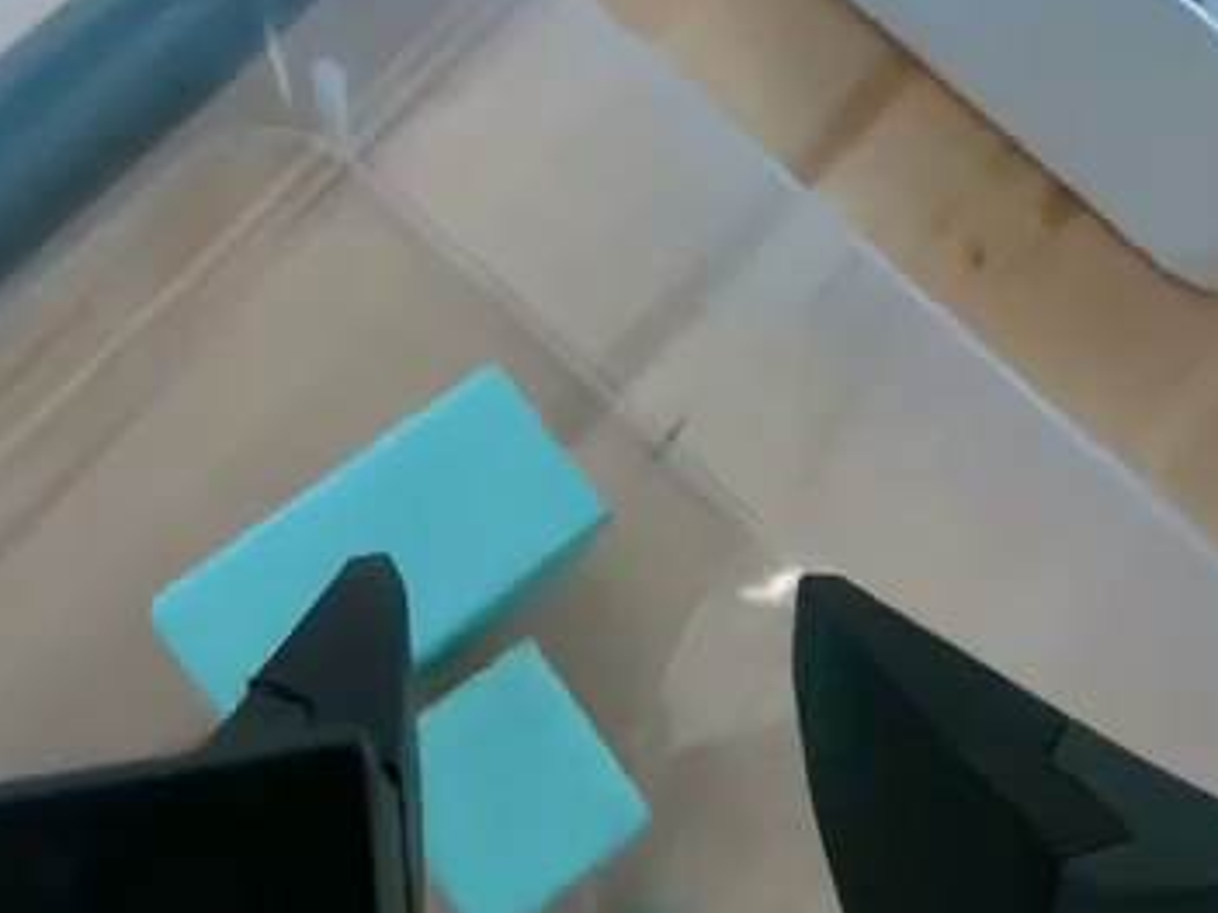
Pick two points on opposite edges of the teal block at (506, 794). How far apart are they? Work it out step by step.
Physical span ≈ 3.0 cm
Edges: (438, 701), (571, 883)
Span in pixels = √((571 − 438)² + (883 − 701)²) = 225 px
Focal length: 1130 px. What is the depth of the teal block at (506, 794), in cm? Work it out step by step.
Depth = focal length × physical span / span in pixels = 1130 × 3.0 / 225 = 15.1 cm
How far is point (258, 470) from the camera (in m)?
0.193
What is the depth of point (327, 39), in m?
0.211
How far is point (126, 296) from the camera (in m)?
0.197
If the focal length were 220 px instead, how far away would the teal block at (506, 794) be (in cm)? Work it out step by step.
Depth = focal length × physical span / span in pixels = 220 × 3.0 / 225 = 2.9 cm
